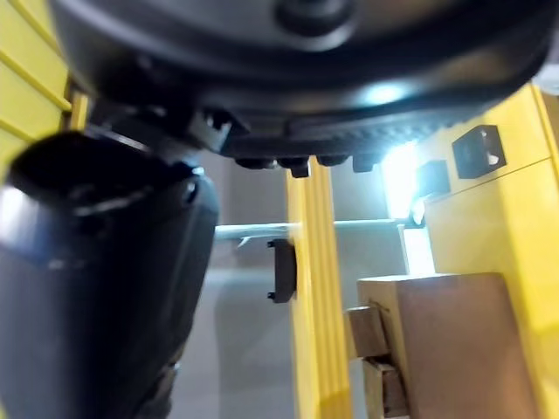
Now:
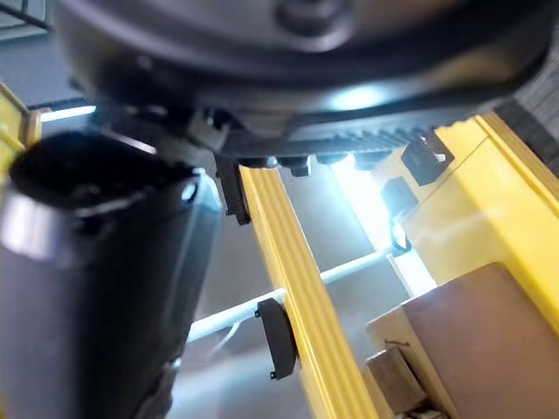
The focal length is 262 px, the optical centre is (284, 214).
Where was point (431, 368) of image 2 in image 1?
[401, 336]
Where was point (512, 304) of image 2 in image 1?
[493, 311]
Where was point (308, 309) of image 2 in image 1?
[322, 270]
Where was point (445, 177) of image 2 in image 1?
[488, 179]
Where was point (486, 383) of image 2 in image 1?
[440, 361]
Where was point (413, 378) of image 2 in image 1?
[382, 337]
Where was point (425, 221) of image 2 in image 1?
[452, 210]
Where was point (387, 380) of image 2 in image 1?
[361, 330]
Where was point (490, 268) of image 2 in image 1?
[490, 276]
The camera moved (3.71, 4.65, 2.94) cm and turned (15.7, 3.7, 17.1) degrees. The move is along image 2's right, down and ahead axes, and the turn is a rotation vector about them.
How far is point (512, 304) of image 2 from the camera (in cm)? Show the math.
Match in image 1: (493, 311)
Lens distortion: small
Without the rotation = (493, 311) rotated by (-15.7, -3.7, -17.1) degrees = (519, 322)
Shift in y = 322 - 304 = 18 px
Pixels from centre = 322 - 214 = 108 px
Depth = (focal length · move down - pixels from centre · move ahead) / shift = (262 · 4.65 - 108 · 2.94) / 18 = (1218.3 - 317.52) / 18 = 900.78 / 18 = 50.0 cm
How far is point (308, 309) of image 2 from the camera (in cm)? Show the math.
Match in image 1: (322, 270)
Lens distortion: small
Without the rotation = (322, 270) rotated by (-15.7, -3.7, -17.1) degrees = (335, 337)
Shift in y = 337 - 309 = 28 px
Pixels from centre = 337 - 214 = 123 px
Depth = (focal length · move down - pixels from centre · move ahead) / shift = (262 · 4.65 - 123 · 2.94) / 28 = (1218.3 - 361.62) / 28 = 856.68 / 28 = 30.6 cm
